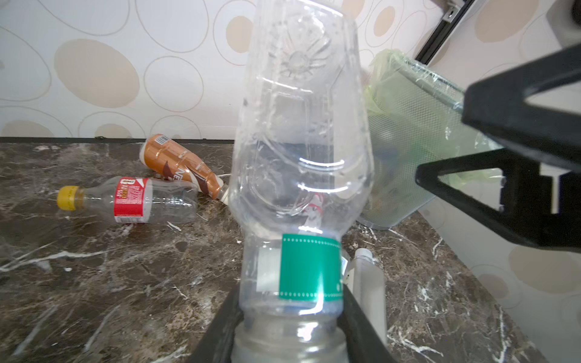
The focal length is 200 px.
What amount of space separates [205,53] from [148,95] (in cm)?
13.4

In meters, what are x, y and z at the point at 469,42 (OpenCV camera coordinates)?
(0.480, -0.344, 0.537)

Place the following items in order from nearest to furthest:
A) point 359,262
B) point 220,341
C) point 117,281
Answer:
1. point 220,341
2. point 117,281
3. point 359,262

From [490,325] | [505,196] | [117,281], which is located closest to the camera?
[505,196]

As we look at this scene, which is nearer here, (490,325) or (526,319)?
(490,325)

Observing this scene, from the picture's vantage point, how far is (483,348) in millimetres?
379

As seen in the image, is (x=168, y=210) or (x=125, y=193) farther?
(x=168, y=210)

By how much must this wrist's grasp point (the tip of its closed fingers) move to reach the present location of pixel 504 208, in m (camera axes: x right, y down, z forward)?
(0.156, -0.033, 0.052)

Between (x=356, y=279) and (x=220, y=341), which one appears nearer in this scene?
(x=220, y=341)

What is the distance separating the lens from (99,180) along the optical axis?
12.84 inches

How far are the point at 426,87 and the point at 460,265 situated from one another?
0.457 m

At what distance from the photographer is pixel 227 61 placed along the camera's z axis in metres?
0.413

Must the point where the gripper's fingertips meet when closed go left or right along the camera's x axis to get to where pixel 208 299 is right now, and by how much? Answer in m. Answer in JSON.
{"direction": "left", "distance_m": 0.108}

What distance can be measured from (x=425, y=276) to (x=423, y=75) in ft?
1.255

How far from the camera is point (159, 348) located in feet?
0.749

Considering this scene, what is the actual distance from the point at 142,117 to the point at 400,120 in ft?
1.604

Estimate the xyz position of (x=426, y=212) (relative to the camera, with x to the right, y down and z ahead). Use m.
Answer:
(0.448, 0.095, 0.657)

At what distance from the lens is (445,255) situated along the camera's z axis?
0.515m

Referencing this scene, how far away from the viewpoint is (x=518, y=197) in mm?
140

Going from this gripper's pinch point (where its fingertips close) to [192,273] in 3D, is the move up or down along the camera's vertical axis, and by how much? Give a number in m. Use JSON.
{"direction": "down", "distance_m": 0.071}

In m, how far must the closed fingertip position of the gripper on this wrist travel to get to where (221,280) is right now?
0.239

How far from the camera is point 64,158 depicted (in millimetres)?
328

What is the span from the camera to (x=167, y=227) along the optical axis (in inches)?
12.49

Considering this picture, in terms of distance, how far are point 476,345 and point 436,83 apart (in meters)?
0.450

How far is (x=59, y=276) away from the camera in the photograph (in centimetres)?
23.7

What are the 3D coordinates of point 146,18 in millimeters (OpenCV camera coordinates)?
(-222, -239, 318)

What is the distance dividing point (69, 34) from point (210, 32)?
0.198 meters
